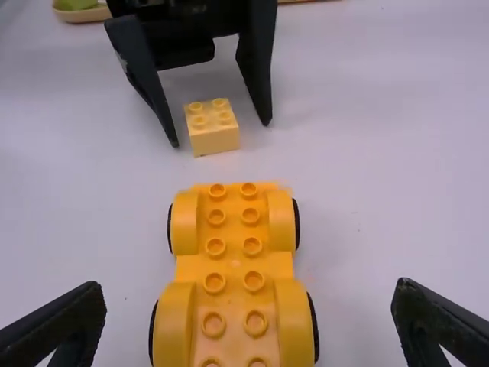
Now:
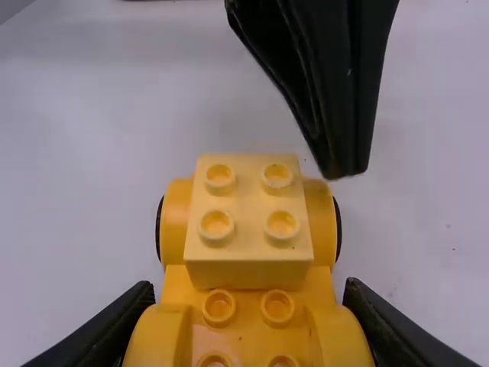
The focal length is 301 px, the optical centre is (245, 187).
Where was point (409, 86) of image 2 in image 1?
[331, 95]
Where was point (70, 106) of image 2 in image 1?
[38, 142]
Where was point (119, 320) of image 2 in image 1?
on the gripper
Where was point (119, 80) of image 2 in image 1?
[80, 112]
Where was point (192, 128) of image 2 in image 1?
[152, 153]
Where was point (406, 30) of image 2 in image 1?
[331, 40]
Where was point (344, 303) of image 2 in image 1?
on the gripper
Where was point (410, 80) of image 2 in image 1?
[332, 90]
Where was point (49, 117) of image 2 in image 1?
[20, 154]
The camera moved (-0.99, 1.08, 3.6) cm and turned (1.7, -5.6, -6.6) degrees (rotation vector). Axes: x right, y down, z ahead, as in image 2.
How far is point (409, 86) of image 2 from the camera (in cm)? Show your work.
Match in image 1: (331, 95)
Lens distortion: small
Without the rotation = (331, 95) rotated by (-1.7, 5.6, 6.6) degrees = (373, 114)
Disparity in x = 373 − 409 = -36 px
Pixels from centre = 373 − 245 = 128 px
Depth = (focal length × move right − pixels from centre × move ahead) / disparity = (301 × (-0.99) − 128 × 3.6) / (-36) = (-297.99 − 460.8) / (-36) = -758.79 / (-36) = 21.1 cm
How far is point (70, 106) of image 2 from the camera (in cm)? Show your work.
Match in image 1: (38, 142)
Lens distortion: small
Without the rotation = (38, 142) rotated by (-1.7, 5.6, 6.6) degrees = (85, 133)
Disparity in y = 133 − 106 = 27 px
Pixels from centre = 133 − 187 = -54 px
Depth = (focal length × move down − pixels from centre × move ahead) / disparity = (301 × 1.08 − (-54) × 3.6) / 27 = (325.08 − (-194.4)) / 27 = 519.48 / 27 = 19.2 cm
